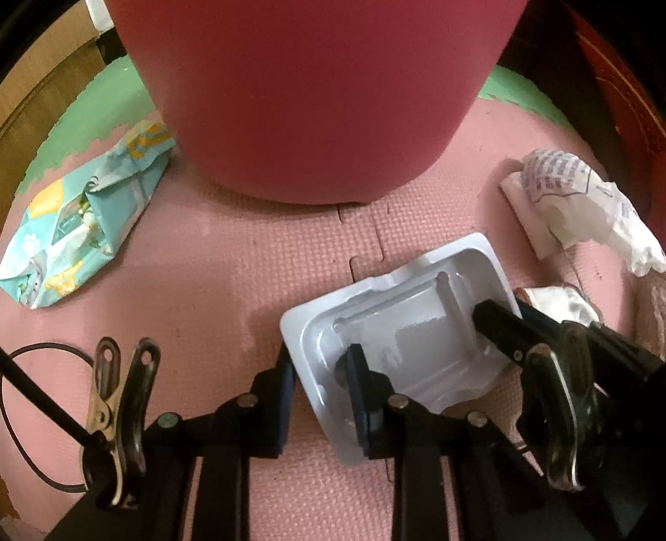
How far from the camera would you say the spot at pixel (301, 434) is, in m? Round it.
Approx. 0.12 m
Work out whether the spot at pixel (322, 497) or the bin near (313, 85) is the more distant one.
The spot at pixel (322, 497)
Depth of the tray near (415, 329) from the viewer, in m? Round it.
Approx. 0.13 m
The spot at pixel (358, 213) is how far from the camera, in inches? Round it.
Approx. 7 in
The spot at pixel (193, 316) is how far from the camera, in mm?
Approx. 136 mm
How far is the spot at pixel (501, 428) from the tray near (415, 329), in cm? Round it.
Approx. 9 cm
